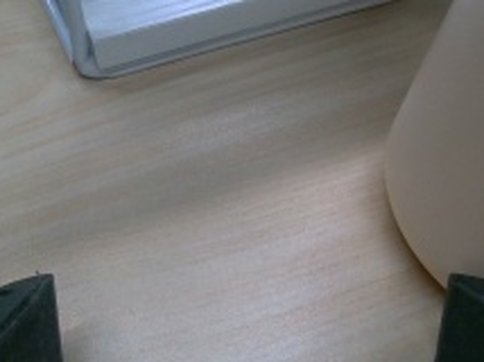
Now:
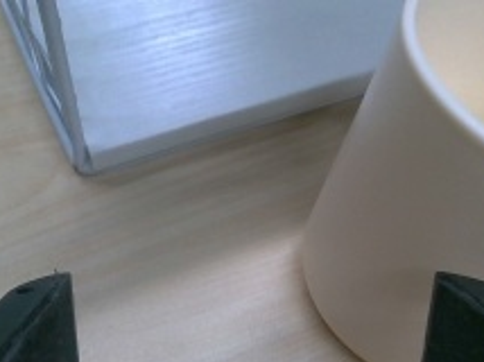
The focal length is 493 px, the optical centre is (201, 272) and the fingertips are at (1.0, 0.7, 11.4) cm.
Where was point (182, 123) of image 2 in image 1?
[212, 5]
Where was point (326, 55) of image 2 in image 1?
out of view
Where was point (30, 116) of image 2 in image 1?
[24, 13]
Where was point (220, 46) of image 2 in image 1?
out of view
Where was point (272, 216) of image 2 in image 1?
[338, 129]
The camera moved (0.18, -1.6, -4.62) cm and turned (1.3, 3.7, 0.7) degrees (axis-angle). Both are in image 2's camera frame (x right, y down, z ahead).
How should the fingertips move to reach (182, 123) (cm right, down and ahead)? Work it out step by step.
Same point in image 1: (212, 5)
Lens distortion: small
With the camera's turn undone = (212, 5) rotated by (-1.3, -3.7, -0.7) degrees = (177, 19)
Shift in y = 19 - 123 = -104 px
Pixels from centre = 19 - 272 = -253 px
Depth = (focal length * move down - pixels from centre * move ahead) / shift = (493 * (-1.6) - (-253) * (-4.62)) / (-104) = (-788.8 - 1168.86) / (-104) = -1957.66 / (-104) = 18.8 cm
Right of the camera = (x - centre x) * depth / focal length = (182 - 201) * 18.8 / 493 = -0.7 cm
Down from the camera = (y - centre y) * depth / focal length = (123 - 272) * 18.8 / 493 = -5.7 cm
Offset = (right, down, depth) - fingertips = (-0.7, -5.7, 18.8) - (1.0, 0.7, 11.4) = (-1.7, -6.4, 7.4) cm
Would the fingertips close on that exact spot? no
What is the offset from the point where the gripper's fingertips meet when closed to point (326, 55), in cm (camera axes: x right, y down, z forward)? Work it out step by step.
Same point in image 1: out of view, so can't triangulate
Depth: about 21.4 cm
Right of the camera = (x - centre x) * depth / focal length = (326 - 201) * 21.4 / 493 = 5.4 cm
Down from the camera = (y - centre y) * depth / focal length = (55 - 272) * 21.4 / 493 = -9.4 cm
Offset = (right, down, depth) - fingertips = (5.4, -9.4, 21.4) - (1.0, 0.7, 11.4) = (4.4, -10.1, 10.0) cm
Would the fingertips close on that exact spot? no
